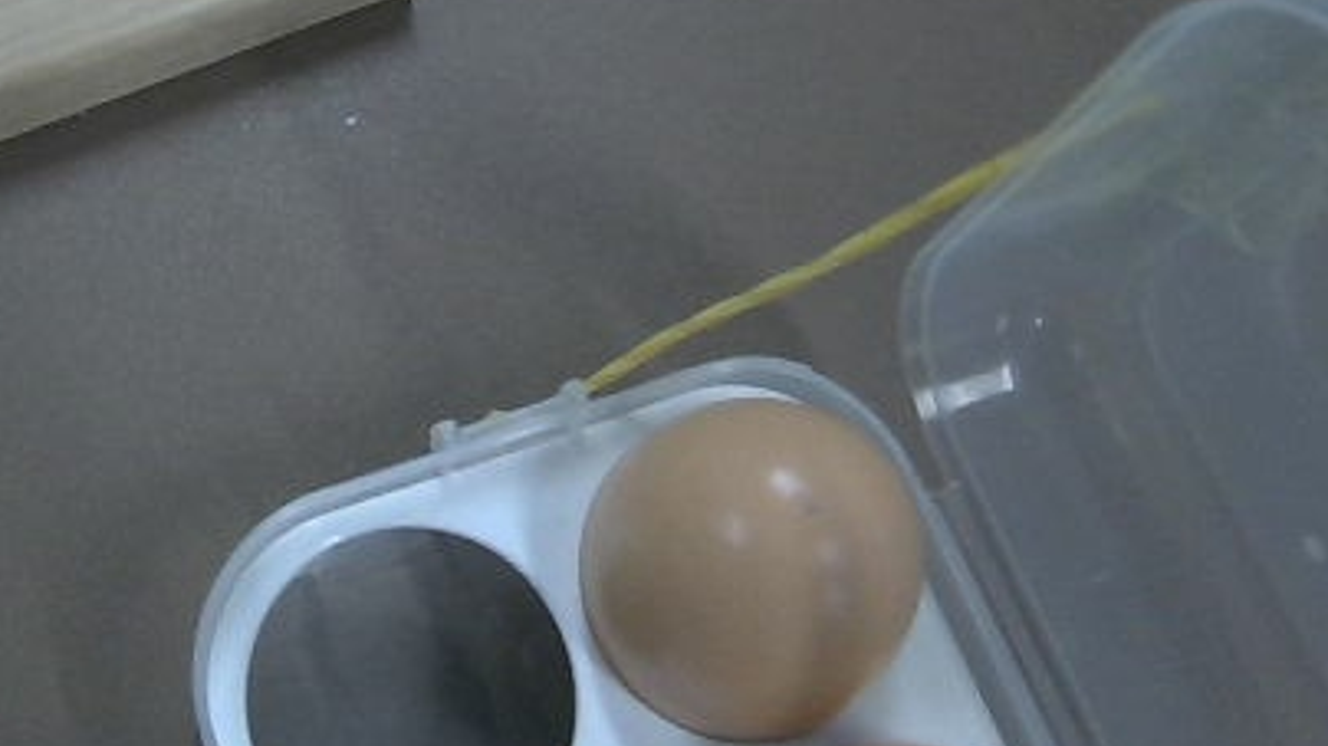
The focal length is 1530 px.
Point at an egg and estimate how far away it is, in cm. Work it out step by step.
Pixel: (754, 550)
Edge pixels: (631, 686), (877, 440)
Size in pixels = sqrt((877 - 631)^2 + (686 - 440)^2) = 348 px
Actual size: about 4.4 cm
Depth = focal length * actual size / size in pixels = 1530 * 4.4 / 348 = 19.3 cm
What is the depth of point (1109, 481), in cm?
19.9
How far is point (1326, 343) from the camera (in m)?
0.175
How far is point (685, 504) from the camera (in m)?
0.186
